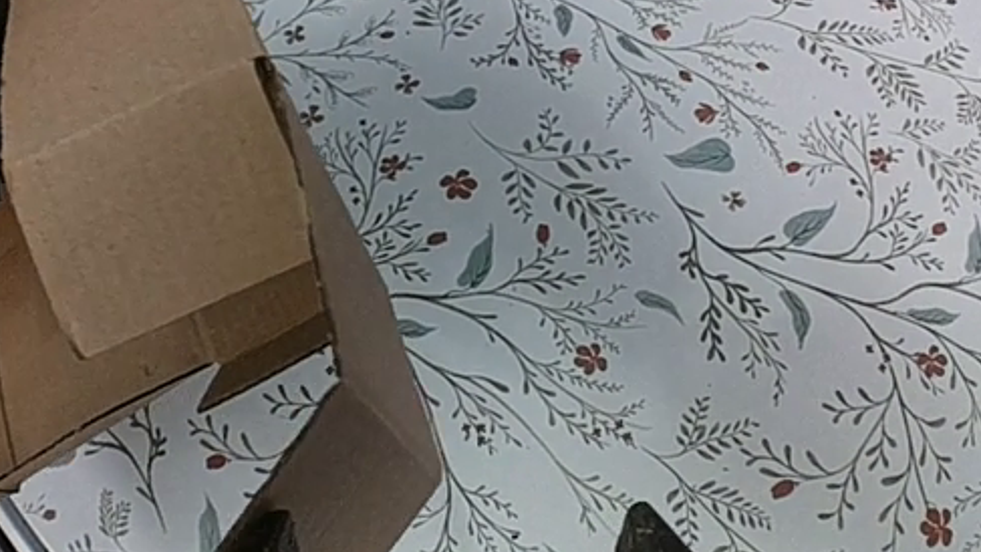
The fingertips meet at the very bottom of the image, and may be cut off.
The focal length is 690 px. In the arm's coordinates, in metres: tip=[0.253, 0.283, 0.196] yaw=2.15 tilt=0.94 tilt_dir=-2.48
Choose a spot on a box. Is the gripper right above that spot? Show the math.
Box: at (174, 232)
Spot straight below the gripper: (506, 533)
Gap right in the image ≈ -0.053 m
Gap up in the image ≈ 0.054 m
Image right, in the arm's axes = (cos(yaw), sin(yaw)) = (cos(2.15), sin(2.15)) = (-0.547, 0.837)
Image up, in the arm's axes = (-sin(yaw), cos(yaw)) = (-0.837, -0.547)
Move = gap right * image right + gap up * image up = -0.053 * (-0.547, 0.837) + 0.054 * (-0.837, -0.547) = (-0.016, -0.074) m
Target = tip + move = (0.253, 0.283) + (-0.016, -0.074) = (0.237, 0.209) m
Length of the move = sqrt((-0.016)^2 + (-0.074)^2) = 0.076 m
Lined up (within 0.02 m)? 0.076 >= 0.02, so no
